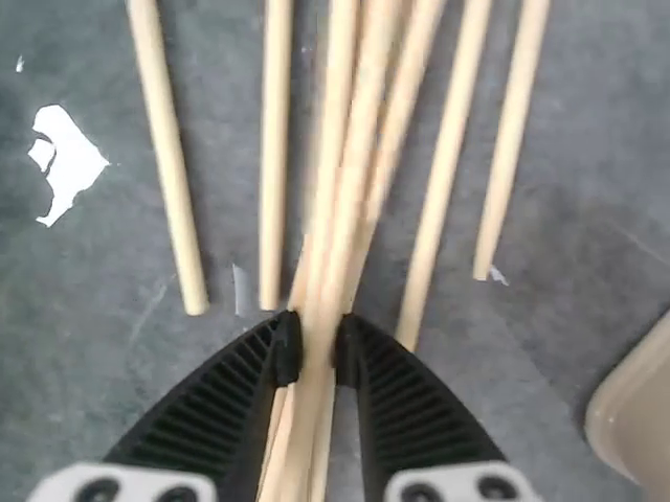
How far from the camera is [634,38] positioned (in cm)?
11.7

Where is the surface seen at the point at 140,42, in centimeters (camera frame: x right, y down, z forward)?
(-4.7, -4.8, 10.9)

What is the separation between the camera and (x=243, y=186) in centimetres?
12.0

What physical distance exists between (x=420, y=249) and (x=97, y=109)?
0.087 meters

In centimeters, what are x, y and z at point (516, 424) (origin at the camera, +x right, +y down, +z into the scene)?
(5.1, 5.1, 14.1)

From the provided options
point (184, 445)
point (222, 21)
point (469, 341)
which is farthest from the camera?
point (469, 341)

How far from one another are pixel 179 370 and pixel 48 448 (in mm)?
45

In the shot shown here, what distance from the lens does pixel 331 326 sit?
121mm

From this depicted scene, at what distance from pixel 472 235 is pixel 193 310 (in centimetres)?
7.6

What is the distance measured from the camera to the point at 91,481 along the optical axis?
0.233 feet

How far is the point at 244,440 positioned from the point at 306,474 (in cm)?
5.2

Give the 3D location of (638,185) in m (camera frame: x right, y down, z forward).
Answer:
(0.077, -0.017, 0.126)

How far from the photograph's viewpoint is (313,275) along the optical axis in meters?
0.123

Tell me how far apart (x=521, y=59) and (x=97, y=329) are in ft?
0.423

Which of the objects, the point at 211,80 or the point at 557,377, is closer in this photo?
the point at 211,80

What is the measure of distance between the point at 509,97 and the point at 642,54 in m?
0.035

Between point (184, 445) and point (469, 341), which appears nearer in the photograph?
point (184, 445)

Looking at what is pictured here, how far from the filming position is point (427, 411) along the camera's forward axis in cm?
9.4

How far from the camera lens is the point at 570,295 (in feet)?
0.433

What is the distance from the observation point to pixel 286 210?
12.2 cm

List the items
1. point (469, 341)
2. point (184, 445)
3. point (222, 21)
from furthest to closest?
point (469, 341)
point (222, 21)
point (184, 445)

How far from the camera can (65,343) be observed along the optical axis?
5.03 inches

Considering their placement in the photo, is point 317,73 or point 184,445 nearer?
point 184,445
